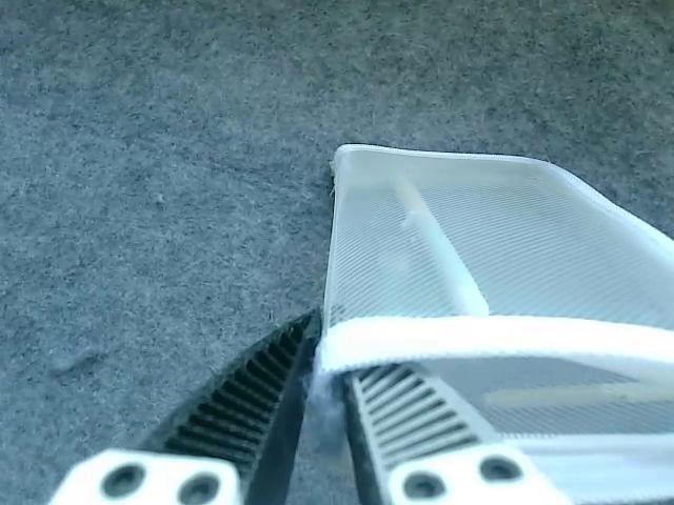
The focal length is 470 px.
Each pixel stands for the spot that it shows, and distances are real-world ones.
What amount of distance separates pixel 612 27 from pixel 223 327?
1.047 ft

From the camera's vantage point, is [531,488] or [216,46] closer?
[531,488]

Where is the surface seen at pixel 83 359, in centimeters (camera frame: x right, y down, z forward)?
(-14.6, 6.1, 27.5)

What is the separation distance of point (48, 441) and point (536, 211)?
11.77 inches

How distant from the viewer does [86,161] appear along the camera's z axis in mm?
306

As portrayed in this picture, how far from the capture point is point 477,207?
0.266 meters

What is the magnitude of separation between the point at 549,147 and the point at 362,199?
0.123 metres

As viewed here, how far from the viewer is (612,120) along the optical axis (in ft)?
0.991

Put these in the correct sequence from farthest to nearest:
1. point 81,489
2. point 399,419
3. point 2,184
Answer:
point 2,184, point 399,419, point 81,489

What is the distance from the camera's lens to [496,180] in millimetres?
285

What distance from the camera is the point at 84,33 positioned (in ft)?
1.083

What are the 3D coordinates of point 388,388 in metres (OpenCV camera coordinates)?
(0.011, 0.028, 0.099)

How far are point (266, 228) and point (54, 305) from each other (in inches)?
5.25

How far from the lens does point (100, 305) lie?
0.283 metres

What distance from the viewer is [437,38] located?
12.62 inches

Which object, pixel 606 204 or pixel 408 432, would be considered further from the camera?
pixel 606 204

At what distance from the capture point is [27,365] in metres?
0.276

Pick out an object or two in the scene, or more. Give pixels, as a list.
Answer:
- pouch [496,243]
